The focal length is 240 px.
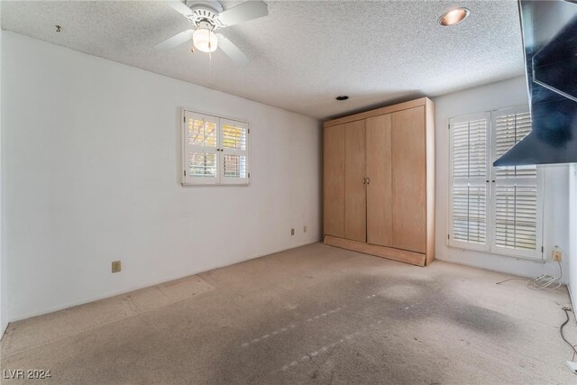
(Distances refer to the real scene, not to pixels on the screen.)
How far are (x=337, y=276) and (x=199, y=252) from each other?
1.79 meters

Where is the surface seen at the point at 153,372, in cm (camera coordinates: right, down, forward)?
(-82, 109, 145)

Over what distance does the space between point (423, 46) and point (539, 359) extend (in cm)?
255

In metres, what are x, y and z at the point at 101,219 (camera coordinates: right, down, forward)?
(-1.88, 0.27, 2.41)

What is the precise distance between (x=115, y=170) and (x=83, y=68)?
1.01 metres

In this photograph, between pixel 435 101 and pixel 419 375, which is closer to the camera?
pixel 419 375

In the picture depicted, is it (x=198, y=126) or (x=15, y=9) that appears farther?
(x=198, y=126)

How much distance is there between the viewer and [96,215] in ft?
7.82

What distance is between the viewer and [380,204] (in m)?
3.81

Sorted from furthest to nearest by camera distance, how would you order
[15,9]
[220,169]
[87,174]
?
[220,169], [87,174], [15,9]

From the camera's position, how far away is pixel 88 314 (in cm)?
211

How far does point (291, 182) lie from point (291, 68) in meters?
2.04

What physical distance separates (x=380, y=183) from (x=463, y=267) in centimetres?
158

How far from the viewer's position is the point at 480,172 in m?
3.16

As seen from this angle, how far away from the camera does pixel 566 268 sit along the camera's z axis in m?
2.61

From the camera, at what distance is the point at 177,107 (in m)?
2.92

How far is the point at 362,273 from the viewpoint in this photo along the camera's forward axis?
3.04 m

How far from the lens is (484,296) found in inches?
95.2

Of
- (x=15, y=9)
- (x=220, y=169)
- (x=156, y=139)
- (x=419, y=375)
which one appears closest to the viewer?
(x=419, y=375)

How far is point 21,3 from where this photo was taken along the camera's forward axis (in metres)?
1.67

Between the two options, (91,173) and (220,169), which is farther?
(220,169)

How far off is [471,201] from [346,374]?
2.97 m

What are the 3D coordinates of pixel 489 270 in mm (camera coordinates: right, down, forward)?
(2617, 1007, 3111)
